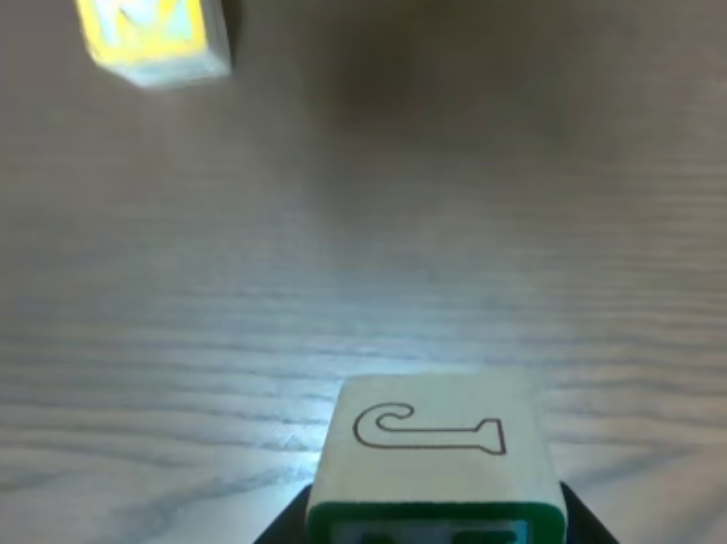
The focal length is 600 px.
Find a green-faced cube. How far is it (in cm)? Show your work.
Location: (434, 519)
Edges: (310, 505), (563, 505)
Apparent size = 563 - 310 = 253 px
True size: about 2.9 cm
Distance from the camera = focal length * true size / apparent size = 600 * 2.9 / 253 = 6.9 cm
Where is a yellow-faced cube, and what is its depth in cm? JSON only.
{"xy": [152, 13], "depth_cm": 15.4}
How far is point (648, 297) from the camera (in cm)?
20.9
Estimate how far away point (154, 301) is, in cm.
19.5
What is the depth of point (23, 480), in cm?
20.1
